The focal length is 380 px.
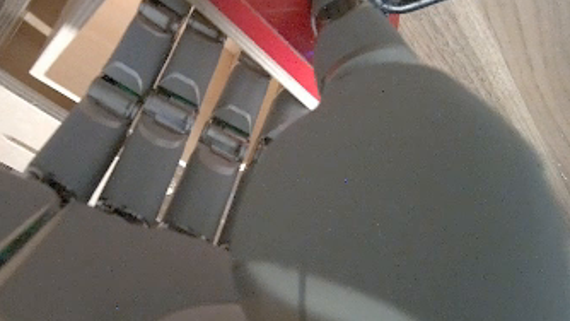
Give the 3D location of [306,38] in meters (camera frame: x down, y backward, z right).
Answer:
(-0.037, -0.125, 0.006)

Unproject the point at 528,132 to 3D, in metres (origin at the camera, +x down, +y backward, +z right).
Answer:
(-0.020, -0.314, 0.169)

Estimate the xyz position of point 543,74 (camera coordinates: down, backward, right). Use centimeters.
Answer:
(-4.9, -26.6, 15.2)

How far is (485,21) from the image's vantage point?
23.8 cm

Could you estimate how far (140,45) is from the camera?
0.347 ft

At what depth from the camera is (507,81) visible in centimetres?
27.5

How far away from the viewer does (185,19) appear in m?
0.12

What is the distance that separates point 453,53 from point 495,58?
2.3cm

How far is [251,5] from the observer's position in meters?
0.11

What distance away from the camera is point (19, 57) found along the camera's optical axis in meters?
0.20

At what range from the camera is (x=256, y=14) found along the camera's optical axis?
0.372 feet

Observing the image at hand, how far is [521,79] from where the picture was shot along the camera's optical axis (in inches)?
10.69

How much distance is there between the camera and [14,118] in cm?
20.7
